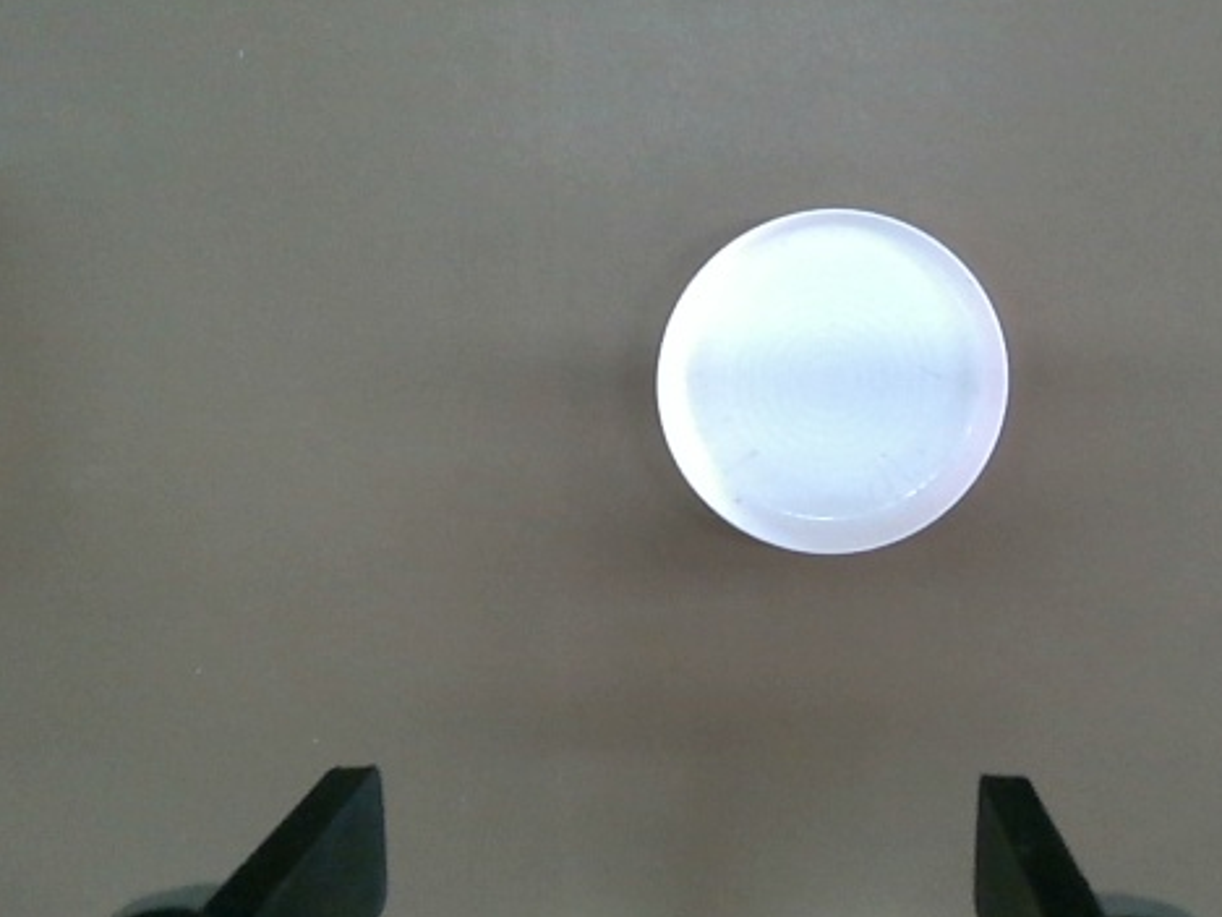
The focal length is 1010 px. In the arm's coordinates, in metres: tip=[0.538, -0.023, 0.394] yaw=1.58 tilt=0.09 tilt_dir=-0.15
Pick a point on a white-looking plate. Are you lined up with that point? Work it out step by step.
White-looking plate: at (834, 372)
Going straight down, the gripper lands at: (738, 390)
Offset right in the picture ≈ 0.051 m
Offset up in the picture ≈ 0.009 m
Picture right, in the arm's axes = (cos(yaw), sin(yaw)) = (cos(1.58), sin(1.58)) = (-0.009, 1.000)
Picture up, in the arm's axes = (-sin(yaw), cos(yaw)) = (-1.000, -0.009)
Move = offset right * picture right + offset up * picture up = 0.051 * (-0.009, 1.000) + 0.009 * (-1.000, -0.009) = (-0.009, 0.051) m
New position = tip + move = (0.538, -0.023) + (-0.009, 0.051) = (0.529, 0.028) m
Length of the move = sqrt((-0.009)^2 + 0.051^2) = 0.052 m
Lined up (within 0.02 m)? 0.052 >= 0.02, so no
